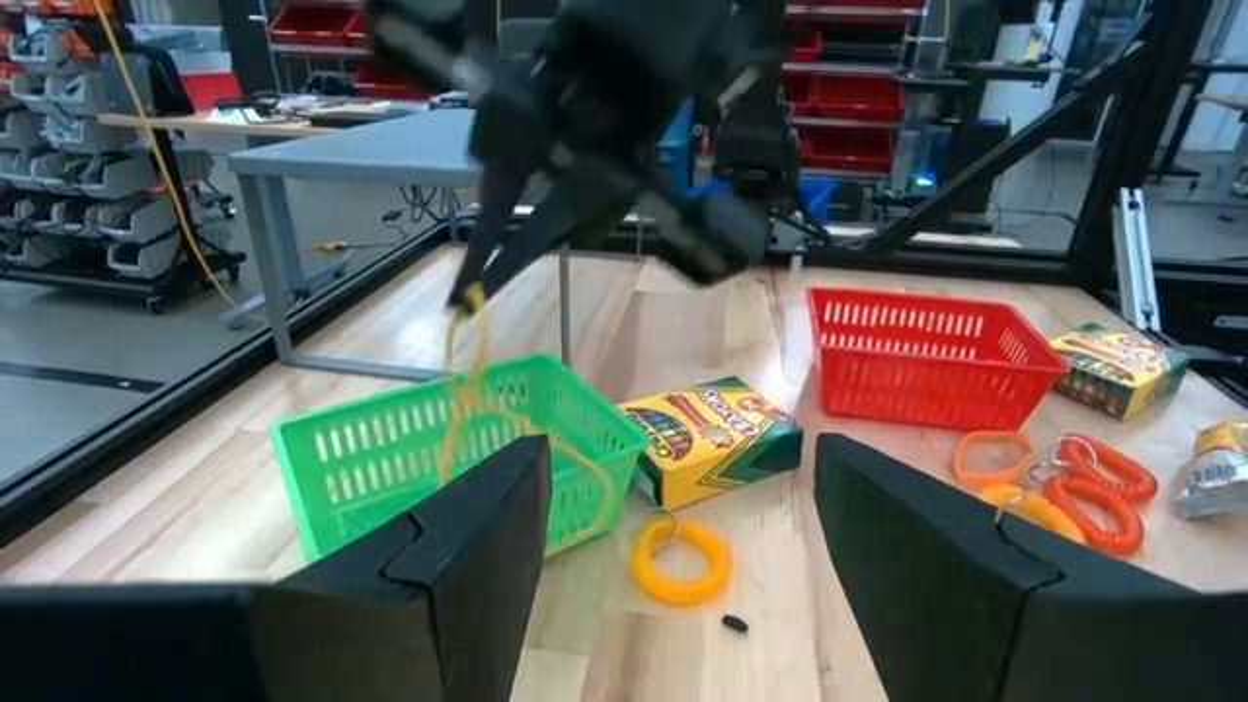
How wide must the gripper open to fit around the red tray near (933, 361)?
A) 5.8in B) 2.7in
A)

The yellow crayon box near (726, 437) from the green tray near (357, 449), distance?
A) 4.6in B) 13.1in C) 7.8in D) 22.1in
C)

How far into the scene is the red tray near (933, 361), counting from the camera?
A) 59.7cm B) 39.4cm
B)

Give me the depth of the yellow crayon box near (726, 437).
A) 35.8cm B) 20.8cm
A)

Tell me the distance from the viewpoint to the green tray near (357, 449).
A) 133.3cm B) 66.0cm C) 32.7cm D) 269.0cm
C)

